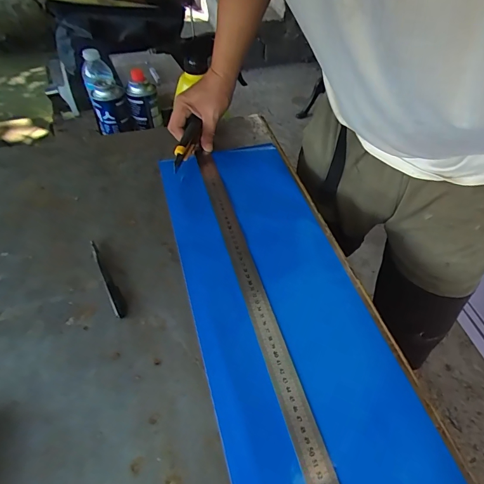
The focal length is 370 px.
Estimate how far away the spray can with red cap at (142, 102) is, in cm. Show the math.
Opposite edges: (136, 67), (149, 129)
Real size ≈ 14.2 cm
Size in pixels = sqrt((149 - 136)^2 + (129 - 67)^2) = 63 px
Distance = focal length * real size / size in pixels = 370 * 14.2 / 63 = 83.4 cm
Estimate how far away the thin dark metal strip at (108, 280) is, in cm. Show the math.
Opposite edges: (93, 241), (122, 318)
Real size ≈ 10.2 cm
Size in pixels = sqrt((122 - 93)^2 + (318 - 241)^2) = 82 px
Distance = focal length * real size / size in pixels = 370 * 10.2 / 82 = 46.0 cm
